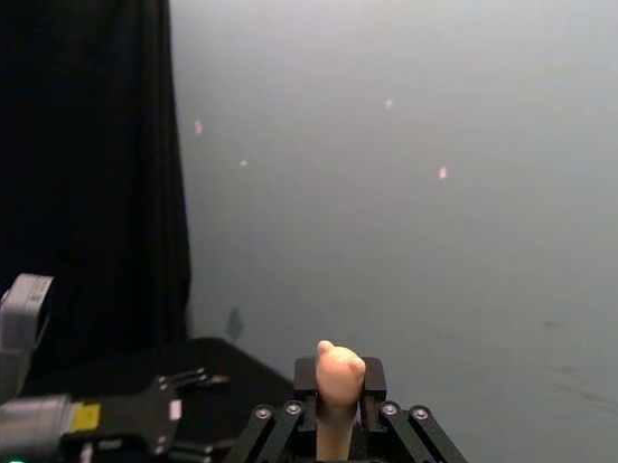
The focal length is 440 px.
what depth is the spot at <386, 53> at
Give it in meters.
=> 0.536 m
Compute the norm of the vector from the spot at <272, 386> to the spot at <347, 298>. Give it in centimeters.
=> 22.6 cm
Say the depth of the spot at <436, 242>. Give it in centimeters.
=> 50.4 cm
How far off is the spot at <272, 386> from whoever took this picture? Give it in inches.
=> 28.9 in
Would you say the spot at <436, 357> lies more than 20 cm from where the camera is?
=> yes
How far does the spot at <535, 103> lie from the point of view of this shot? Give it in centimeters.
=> 40.3 cm
